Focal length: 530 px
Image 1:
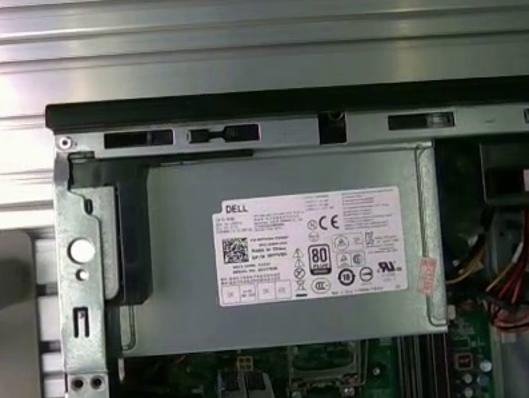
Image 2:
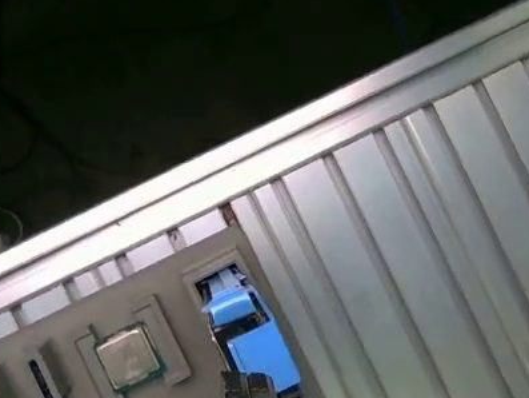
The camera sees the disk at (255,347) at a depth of 8.1 inches.
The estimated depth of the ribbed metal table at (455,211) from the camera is 15.2 inches.
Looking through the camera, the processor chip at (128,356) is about 13.3 inches away.
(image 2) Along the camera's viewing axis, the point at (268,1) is 47.7 inches out.
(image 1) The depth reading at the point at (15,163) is 14.1 inches.
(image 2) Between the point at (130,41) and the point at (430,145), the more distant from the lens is the point at (130,41).
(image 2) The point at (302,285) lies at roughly 14.6 inches from the camera.
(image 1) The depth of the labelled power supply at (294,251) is 8.6 inches.
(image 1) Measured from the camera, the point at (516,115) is 8.7 inches away.
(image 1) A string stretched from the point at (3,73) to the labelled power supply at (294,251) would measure 10.6 inches.
